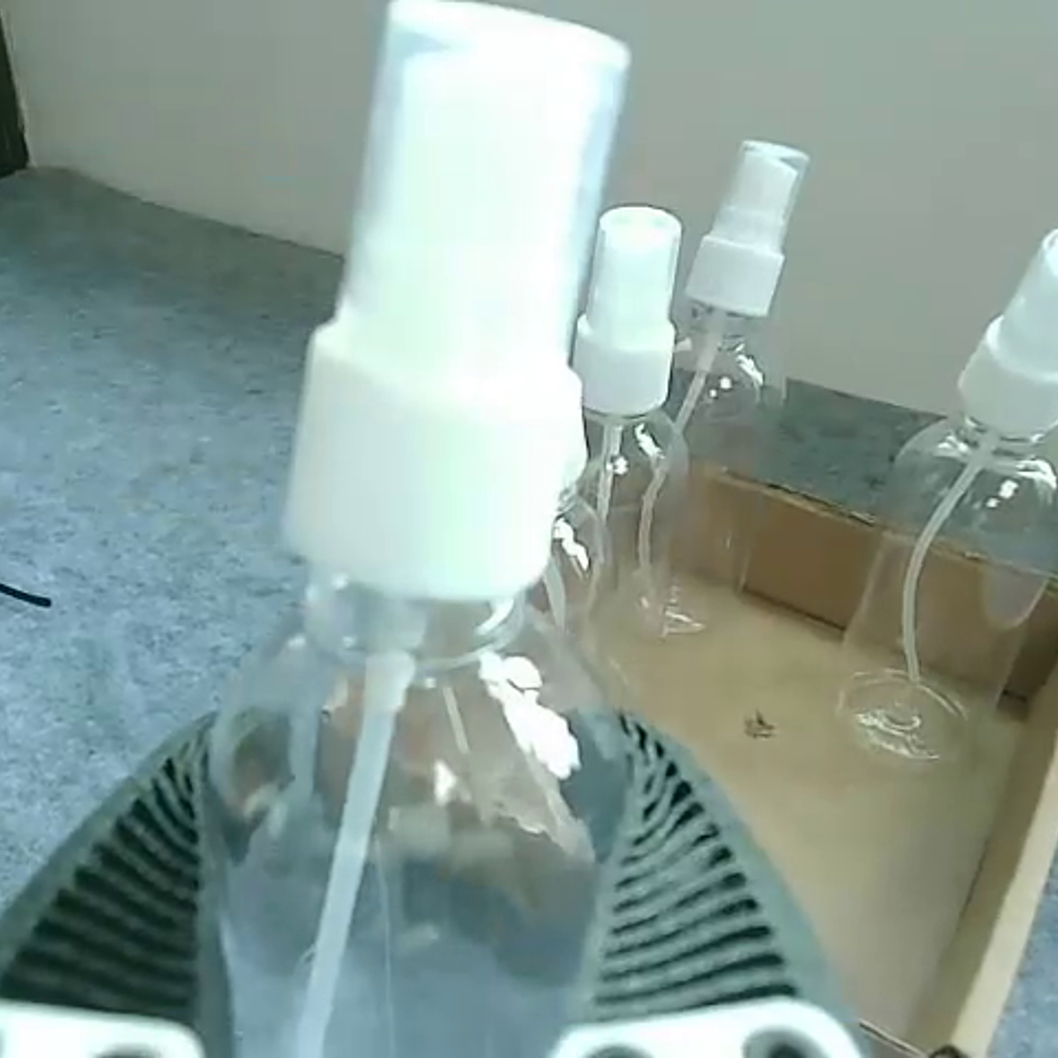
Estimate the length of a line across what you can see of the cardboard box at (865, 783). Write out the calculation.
True size ≈ 11.0 cm
Edges: (638, 708), (1054, 846)
Size in the image = √((1054 - 638)² + (846 - 708)²) = 438 px
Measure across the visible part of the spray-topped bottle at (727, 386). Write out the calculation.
True size ≈ 14.6 cm
Edges: (699, 624), (757, 142)
Size in the image = √((757 - 699)² + (624 - 142)²) = 485 px
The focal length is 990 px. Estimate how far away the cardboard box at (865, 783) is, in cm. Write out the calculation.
Depth = focal length · true size / size in the image = 990 · 11.0 / 438 = 24.9 cm
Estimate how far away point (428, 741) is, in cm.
9.2
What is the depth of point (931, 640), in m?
0.259
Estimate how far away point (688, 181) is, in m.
0.449
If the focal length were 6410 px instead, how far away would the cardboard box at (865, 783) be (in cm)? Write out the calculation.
Depth = focal length · true size / size in the image = 6410 · 11.0 / 438 = 161.0 cm
